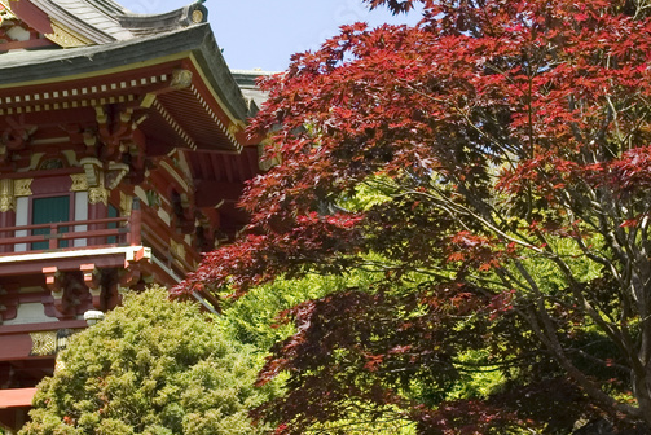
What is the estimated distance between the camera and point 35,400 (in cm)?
1576

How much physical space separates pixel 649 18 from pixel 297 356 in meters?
4.14

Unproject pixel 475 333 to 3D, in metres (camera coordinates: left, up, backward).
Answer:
(-1.36, -1.05, -11.99)

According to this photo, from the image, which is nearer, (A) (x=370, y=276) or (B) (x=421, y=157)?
(B) (x=421, y=157)

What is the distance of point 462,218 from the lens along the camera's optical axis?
11.5 meters

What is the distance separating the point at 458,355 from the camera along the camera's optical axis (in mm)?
12826

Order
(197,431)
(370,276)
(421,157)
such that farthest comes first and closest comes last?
1. (370,276)
2. (197,431)
3. (421,157)

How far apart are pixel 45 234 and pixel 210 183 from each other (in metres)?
5.10

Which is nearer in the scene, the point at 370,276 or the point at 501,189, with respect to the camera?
the point at 501,189

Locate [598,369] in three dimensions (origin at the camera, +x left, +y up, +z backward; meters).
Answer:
(-2.63, -1.47, -12.83)

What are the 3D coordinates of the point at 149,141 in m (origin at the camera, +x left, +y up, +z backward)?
(2.89, 1.24, -21.43)

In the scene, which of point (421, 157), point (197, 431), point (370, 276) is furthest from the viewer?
point (370, 276)

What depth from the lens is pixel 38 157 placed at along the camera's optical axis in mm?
20805

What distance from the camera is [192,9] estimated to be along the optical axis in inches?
756

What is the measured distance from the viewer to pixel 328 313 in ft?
37.5

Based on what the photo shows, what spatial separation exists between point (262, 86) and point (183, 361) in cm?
485

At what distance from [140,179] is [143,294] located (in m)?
4.76

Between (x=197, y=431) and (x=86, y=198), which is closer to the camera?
(x=197, y=431)

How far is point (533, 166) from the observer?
10.3 meters

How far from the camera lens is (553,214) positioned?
11634 mm

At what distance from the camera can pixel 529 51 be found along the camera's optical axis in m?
11.1

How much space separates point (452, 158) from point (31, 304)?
10554mm

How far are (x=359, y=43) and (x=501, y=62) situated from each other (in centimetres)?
126
